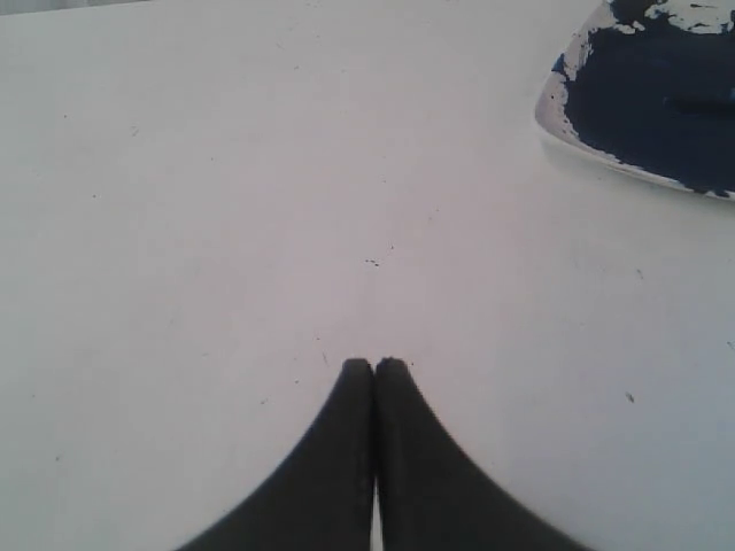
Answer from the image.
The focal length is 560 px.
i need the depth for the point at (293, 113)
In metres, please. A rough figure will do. It's about 0.45 metres away.
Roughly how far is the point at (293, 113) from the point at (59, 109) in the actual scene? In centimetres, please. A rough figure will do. Around 21 centimetres, point to point.
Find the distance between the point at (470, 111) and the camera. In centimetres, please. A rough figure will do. Roughly 43 centimetres from the viewpoint.
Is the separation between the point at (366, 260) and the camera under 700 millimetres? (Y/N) Y
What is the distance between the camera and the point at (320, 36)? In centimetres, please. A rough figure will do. The depth is 54 centimetres.
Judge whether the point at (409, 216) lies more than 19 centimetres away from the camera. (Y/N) Y
